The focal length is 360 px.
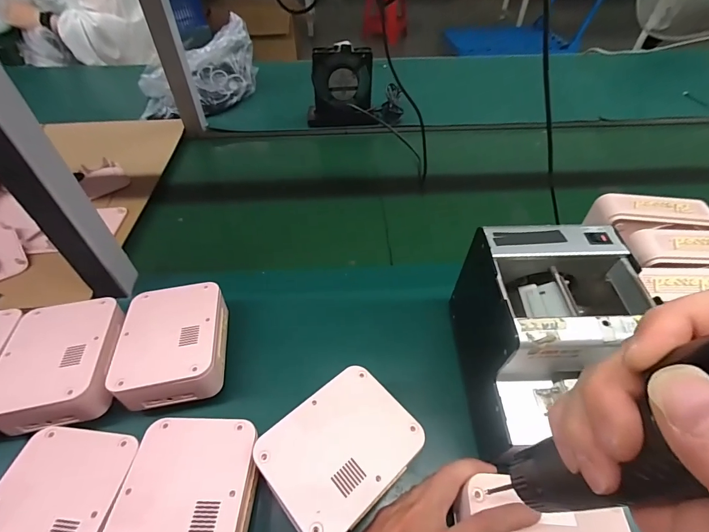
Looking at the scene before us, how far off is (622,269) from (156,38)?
75.9cm

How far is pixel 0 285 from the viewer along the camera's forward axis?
1.493 ft

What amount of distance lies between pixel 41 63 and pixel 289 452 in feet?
4.562

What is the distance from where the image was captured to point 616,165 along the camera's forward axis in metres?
1.102

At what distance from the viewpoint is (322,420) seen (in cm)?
31.9

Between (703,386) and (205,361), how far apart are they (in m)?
0.351

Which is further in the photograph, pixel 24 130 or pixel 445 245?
pixel 445 245

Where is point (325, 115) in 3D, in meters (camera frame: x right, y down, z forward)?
(-0.061, -0.319, 0.768)

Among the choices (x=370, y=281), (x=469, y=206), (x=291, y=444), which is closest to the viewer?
(x=291, y=444)

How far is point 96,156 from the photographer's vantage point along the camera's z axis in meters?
0.659

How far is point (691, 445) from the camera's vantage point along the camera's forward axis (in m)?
0.096

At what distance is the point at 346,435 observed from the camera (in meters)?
0.311

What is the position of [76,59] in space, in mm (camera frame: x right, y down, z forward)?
(-792, -587, 1035)

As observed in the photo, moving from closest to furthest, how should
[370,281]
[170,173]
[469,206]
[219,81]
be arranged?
[370,281] < [469,206] < [170,173] < [219,81]

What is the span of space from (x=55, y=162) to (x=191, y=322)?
20.1 centimetres

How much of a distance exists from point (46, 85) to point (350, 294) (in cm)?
121.3

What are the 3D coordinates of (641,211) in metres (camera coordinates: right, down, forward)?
(0.339, -0.064, 0.426)

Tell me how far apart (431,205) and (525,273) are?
288 mm

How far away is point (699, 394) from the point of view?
99 millimetres

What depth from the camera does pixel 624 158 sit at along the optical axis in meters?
1.088

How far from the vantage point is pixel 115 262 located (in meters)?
0.439

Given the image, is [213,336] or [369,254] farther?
[369,254]

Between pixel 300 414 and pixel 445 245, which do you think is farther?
pixel 445 245
